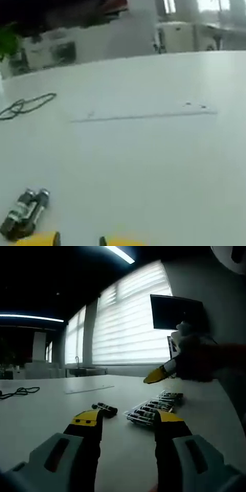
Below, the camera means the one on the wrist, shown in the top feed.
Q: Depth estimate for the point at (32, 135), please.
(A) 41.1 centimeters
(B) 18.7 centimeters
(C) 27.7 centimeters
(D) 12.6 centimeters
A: A
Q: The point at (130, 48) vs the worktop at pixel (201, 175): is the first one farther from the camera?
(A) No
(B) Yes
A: B
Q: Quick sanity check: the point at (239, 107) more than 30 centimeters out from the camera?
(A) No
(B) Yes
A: B
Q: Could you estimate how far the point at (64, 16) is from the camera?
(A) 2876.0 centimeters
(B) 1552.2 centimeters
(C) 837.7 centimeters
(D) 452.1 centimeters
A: D
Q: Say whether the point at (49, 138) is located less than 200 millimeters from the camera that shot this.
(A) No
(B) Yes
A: A
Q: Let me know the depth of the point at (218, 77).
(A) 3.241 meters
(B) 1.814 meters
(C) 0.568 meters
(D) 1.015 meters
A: C
